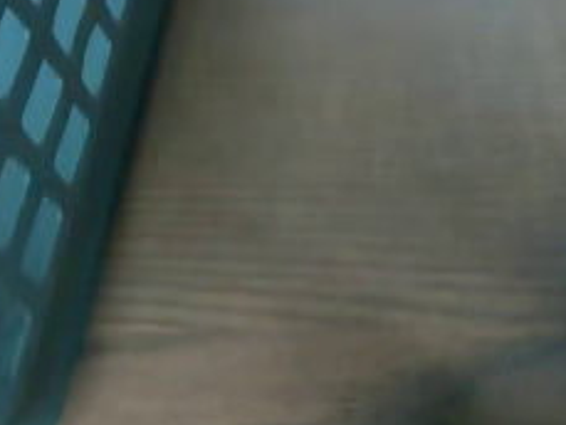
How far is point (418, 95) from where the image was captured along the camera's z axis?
323 millimetres

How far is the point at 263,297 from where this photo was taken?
0.299 meters

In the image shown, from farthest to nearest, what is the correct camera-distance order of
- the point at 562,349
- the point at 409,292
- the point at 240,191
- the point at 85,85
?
the point at 240,191 → the point at 85,85 → the point at 409,292 → the point at 562,349

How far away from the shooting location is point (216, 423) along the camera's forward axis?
282 millimetres

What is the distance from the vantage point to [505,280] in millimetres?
273

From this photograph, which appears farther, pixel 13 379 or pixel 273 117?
pixel 273 117

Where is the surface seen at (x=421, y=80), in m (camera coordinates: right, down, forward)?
(0.057, -0.054, 0.326)

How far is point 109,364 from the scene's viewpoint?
306 millimetres

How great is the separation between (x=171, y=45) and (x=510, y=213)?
0.175 metres

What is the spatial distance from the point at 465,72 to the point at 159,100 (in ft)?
0.429

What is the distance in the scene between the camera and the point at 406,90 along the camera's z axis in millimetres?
326

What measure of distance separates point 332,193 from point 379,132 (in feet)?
0.105

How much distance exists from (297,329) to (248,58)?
0.131m

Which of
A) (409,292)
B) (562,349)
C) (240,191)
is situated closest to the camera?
(562,349)

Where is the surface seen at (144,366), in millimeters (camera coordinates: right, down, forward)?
(-46, 54, 301)

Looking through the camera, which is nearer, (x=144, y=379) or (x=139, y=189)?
(x=144, y=379)

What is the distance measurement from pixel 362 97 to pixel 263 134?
4.3 centimetres

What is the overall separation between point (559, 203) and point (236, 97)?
0.474ft

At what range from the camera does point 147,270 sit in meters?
0.321

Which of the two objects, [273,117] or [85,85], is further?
[273,117]

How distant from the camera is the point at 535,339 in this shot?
0.259 m

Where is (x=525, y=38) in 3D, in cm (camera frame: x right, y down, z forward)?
(10.0, -7.3, 32.2)

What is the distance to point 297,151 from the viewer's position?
327 mm
